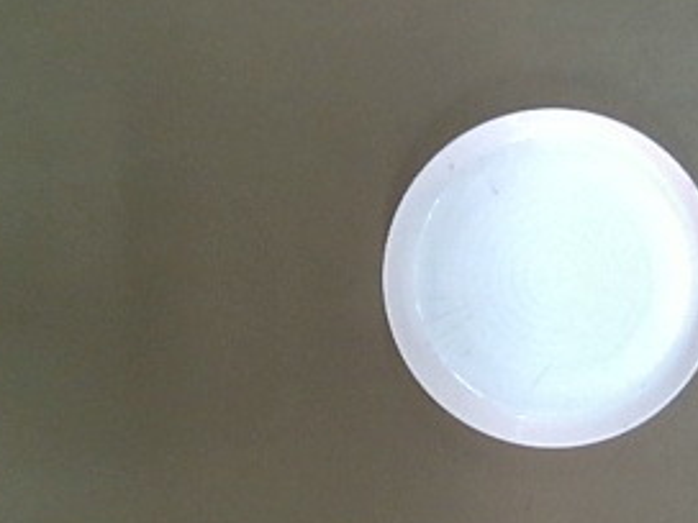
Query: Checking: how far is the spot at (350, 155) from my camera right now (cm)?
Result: 57.7 cm
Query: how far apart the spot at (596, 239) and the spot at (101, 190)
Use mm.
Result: 291 mm
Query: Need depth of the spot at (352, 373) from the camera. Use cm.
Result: 58.3 cm
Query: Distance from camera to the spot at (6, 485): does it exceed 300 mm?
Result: Yep
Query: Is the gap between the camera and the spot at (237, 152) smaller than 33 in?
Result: Yep
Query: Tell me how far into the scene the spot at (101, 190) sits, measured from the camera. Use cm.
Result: 61.3 cm
